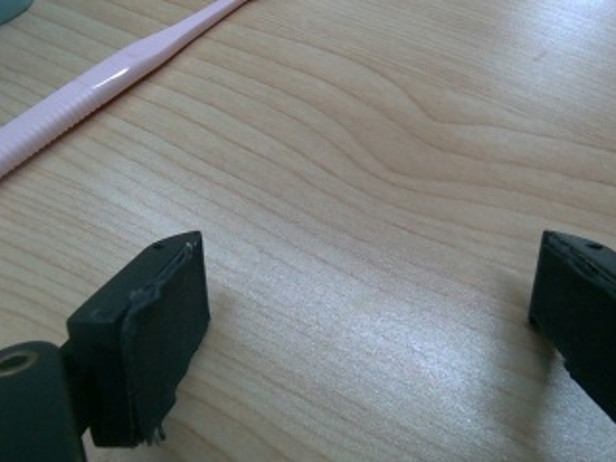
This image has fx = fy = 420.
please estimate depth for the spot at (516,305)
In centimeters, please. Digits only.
10
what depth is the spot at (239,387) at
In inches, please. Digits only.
4
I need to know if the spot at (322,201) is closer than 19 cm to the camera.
Yes.
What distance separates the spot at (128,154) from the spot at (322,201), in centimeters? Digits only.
6
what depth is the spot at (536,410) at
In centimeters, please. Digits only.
9
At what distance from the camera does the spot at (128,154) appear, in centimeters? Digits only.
13
